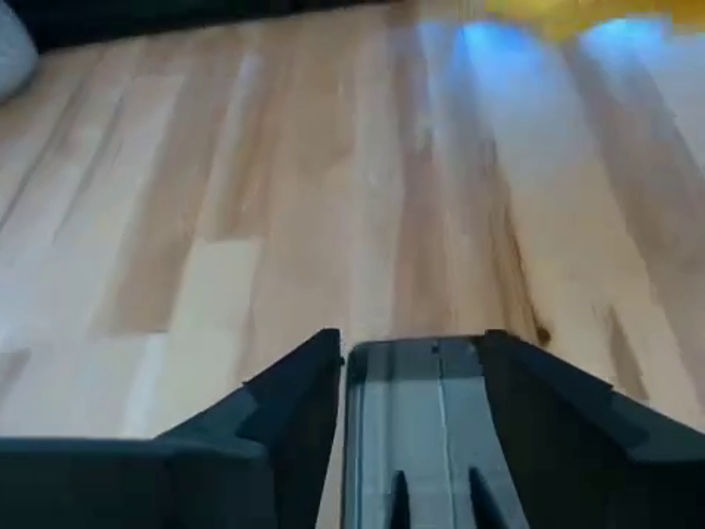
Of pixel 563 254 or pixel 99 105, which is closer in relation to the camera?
pixel 563 254

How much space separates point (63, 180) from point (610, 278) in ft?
1.121

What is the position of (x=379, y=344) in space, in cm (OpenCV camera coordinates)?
(1.3, 3.6, 21.6)

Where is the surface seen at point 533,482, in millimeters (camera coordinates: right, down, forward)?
(31, 37, 79)

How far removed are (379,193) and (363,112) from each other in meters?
0.075

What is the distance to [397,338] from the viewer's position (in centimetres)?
21.8

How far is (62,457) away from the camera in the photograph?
3.6 cm

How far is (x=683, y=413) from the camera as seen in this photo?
178 mm

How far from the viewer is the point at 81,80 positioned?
0.401m

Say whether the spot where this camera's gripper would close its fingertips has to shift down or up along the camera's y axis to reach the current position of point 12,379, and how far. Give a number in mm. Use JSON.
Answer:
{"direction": "down", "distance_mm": 37}

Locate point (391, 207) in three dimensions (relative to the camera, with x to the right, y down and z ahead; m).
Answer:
(0.022, -0.032, 0.269)

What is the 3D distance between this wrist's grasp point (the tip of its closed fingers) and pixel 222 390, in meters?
0.138

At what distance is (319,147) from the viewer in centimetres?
30.6

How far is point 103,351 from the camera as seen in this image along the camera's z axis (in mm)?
242

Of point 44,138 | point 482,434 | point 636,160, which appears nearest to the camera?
point 482,434

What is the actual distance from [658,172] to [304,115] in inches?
8.67

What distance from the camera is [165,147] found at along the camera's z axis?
332 mm

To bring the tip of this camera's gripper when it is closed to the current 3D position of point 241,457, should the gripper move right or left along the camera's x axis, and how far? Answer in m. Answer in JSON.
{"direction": "left", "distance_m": 0.025}

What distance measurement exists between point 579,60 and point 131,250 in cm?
32.0

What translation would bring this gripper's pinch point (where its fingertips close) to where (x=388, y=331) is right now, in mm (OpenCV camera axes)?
(2, 11, 113)

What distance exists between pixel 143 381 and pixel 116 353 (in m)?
0.025

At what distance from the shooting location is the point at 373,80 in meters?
0.339

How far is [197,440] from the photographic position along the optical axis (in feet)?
0.195

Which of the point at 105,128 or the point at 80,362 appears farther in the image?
the point at 105,128

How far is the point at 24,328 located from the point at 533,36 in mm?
383

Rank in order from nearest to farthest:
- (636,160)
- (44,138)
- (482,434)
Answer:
(482,434) → (636,160) → (44,138)
